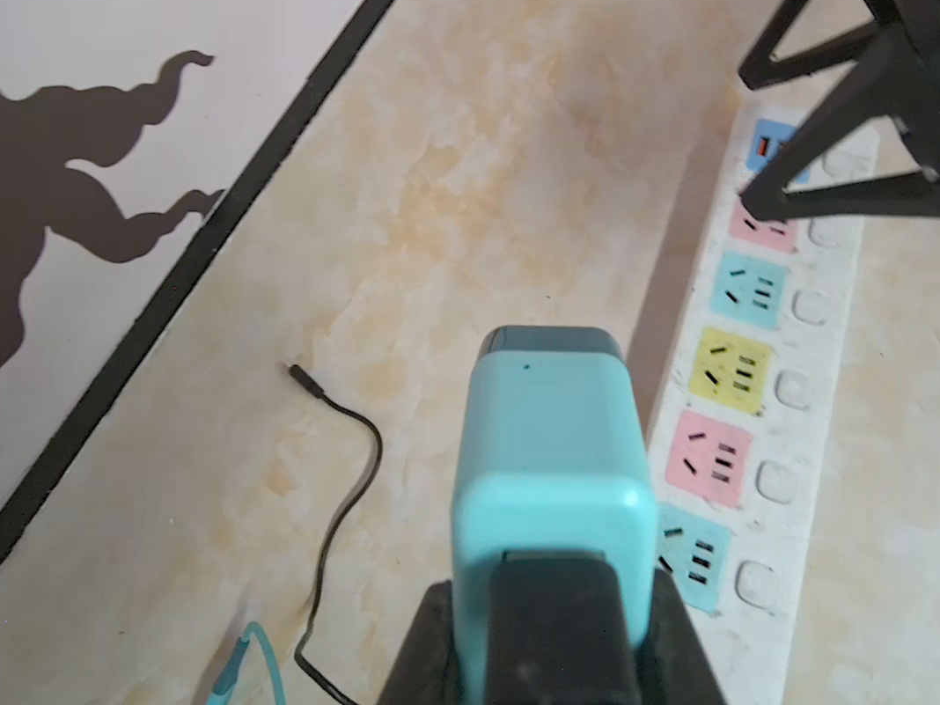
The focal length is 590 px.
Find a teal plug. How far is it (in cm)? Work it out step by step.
Pixel: (554, 473)
Endpoints: (451, 525), (656, 525)
Apparent span = 656 − 451 = 205 px
True span ≈ 2.5 cm
Depth = focal length × true span ÷ apparent span = 590 × 2.5 ÷ 205 = 7.2 cm
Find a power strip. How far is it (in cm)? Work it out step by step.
Pixel: (736, 444)
Endpoints: (655, 416), (824, 445)
Apparent span = √((824 − 655)² + (445 − 416)²) = 171 px
True span ≈ 7.8 cm
Depth = focal length × true span ÷ apparent span = 590 × 7.8 ÷ 171 = 26.9 cm
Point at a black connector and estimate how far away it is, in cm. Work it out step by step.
Pixel: (560, 701)
Endpoints: (485, 692), (639, 692)
Apparent span = 639 − 485 = 154 px
True span ≈ 1.6 cm
Depth = focal length × true span ÷ apparent span = 590 × 1.6 ÷ 154 = 6.1 cm
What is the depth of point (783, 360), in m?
0.290
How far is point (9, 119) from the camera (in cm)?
30.6
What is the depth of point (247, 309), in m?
0.366
